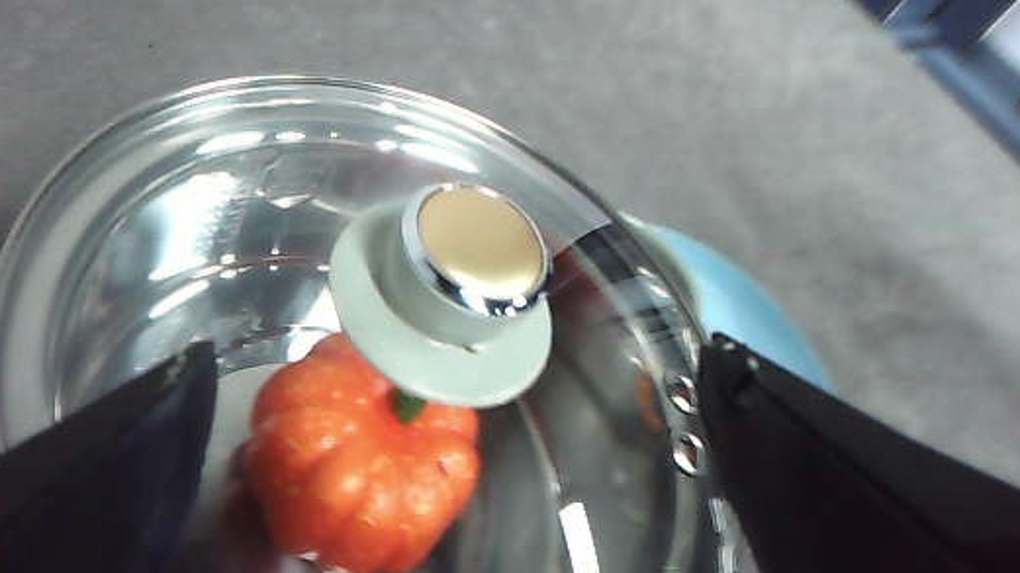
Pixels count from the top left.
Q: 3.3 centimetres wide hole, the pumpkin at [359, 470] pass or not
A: No
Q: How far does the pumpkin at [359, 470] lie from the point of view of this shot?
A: Roughly 11.2 inches.
